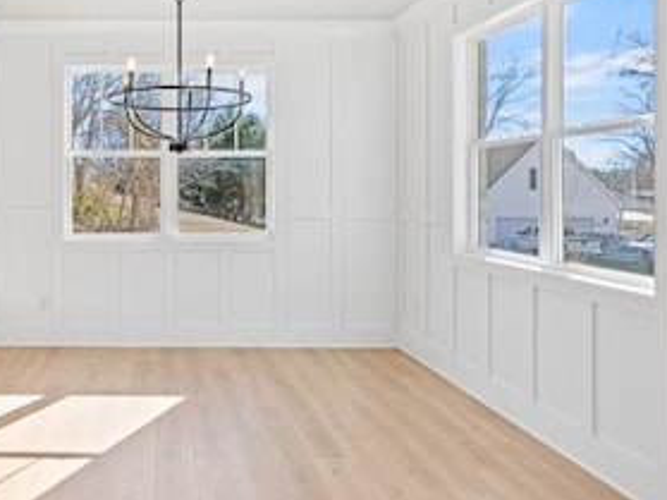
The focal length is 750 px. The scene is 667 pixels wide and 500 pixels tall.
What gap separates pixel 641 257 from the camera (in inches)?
139

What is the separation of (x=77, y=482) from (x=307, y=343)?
3.15m

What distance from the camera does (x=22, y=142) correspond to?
5.53 m

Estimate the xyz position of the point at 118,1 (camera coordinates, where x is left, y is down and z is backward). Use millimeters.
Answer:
(1489, -1740, -4986)

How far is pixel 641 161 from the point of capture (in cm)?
352

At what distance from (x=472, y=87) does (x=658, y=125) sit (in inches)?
79.0

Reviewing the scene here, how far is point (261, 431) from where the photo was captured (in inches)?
155

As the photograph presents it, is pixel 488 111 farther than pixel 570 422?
Yes

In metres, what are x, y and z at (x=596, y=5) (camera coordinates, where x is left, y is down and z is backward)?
(-1.17, -1.13, -3.78)

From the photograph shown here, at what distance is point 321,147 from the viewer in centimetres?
607

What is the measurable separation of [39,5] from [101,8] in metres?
0.45

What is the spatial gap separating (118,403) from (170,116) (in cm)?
248

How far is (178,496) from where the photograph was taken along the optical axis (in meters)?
3.03

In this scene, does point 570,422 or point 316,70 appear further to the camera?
point 316,70

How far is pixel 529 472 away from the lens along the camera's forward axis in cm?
364

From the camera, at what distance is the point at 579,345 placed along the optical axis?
3.80m

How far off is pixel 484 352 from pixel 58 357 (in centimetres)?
289

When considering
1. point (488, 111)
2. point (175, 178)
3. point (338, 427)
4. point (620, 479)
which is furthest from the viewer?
point (175, 178)

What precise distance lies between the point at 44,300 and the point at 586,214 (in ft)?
12.7

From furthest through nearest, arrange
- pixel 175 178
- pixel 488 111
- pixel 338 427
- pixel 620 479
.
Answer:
pixel 175 178, pixel 488 111, pixel 338 427, pixel 620 479

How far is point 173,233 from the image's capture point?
233 inches

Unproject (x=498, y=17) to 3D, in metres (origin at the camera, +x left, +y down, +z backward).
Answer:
(-0.89, -1.32, -4.52)
